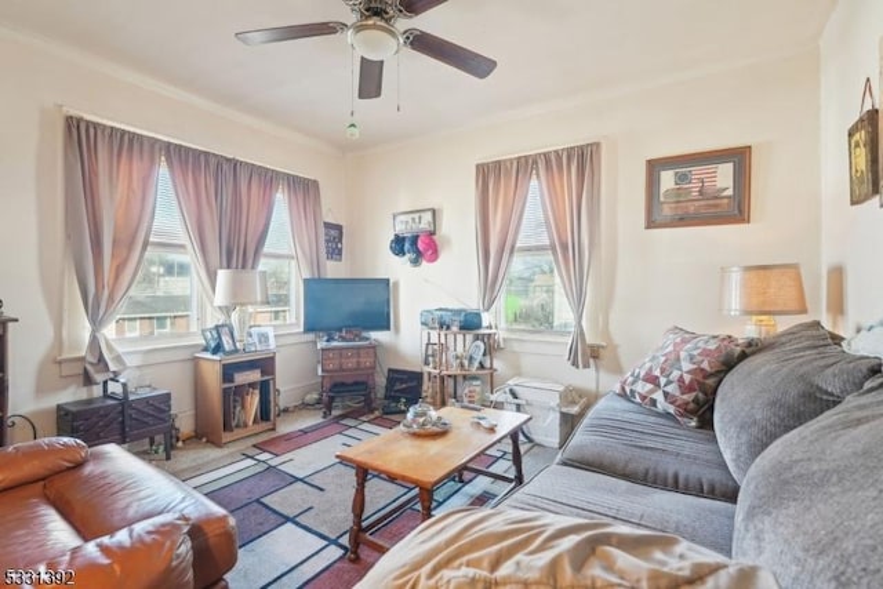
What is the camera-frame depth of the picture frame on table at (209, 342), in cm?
332.0
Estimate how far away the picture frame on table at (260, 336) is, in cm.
361.1
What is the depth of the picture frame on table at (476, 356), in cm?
360.2
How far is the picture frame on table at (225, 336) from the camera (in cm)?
335.7
